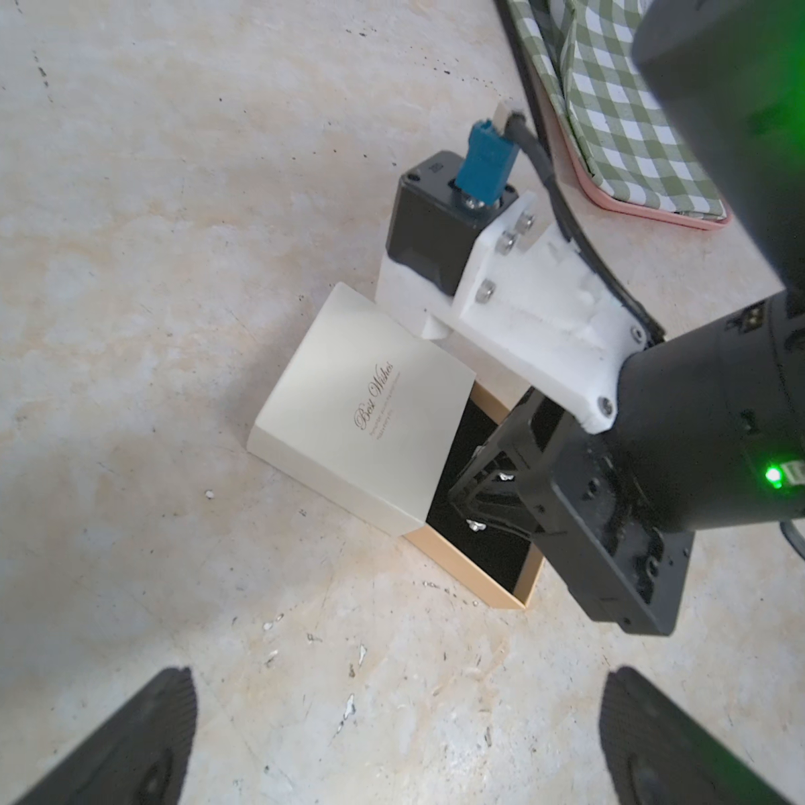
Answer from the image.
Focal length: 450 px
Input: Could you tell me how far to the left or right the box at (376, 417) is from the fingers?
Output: left by 0.004 meters
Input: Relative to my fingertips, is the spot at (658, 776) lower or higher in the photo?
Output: lower
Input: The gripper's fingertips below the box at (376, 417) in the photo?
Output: yes
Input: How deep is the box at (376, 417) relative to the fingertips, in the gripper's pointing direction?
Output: 0.135 meters
